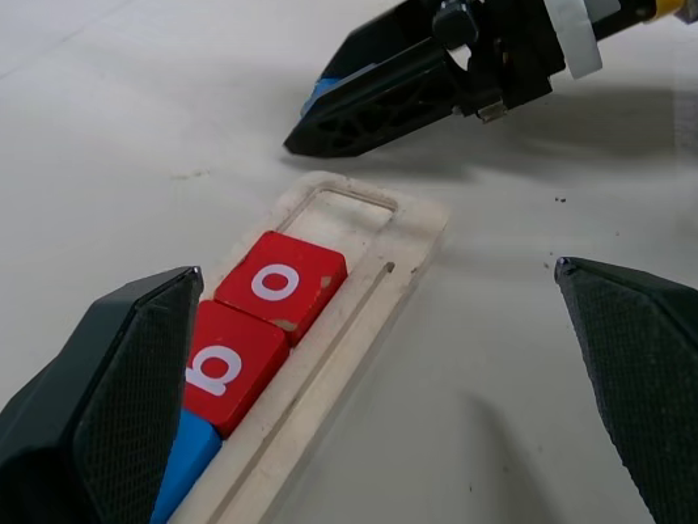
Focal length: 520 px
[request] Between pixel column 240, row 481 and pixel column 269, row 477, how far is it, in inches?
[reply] 0.3 inches.
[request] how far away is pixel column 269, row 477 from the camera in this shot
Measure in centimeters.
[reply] 12.4 centimeters.
